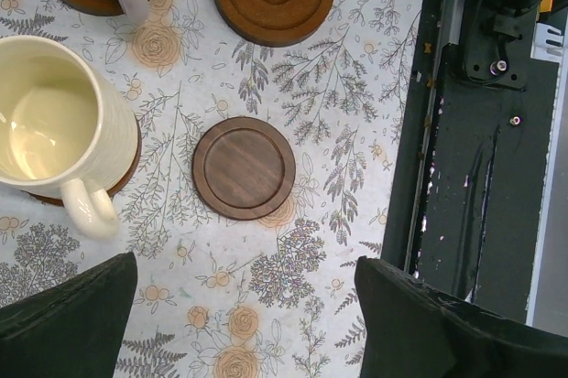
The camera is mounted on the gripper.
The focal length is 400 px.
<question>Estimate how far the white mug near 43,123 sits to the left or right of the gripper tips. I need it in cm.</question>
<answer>Estimate: 16.2 centimetres left.</answer>
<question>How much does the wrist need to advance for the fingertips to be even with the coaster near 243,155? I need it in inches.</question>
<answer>About 7.1 inches, forward only.</answer>
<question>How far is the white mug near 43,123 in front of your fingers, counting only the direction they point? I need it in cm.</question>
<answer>Around 17.4 centimetres forward.</answer>
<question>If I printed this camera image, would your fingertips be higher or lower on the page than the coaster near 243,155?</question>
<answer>In the camera image, the fingertips appear lower than the coaster near 243,155.</answer>
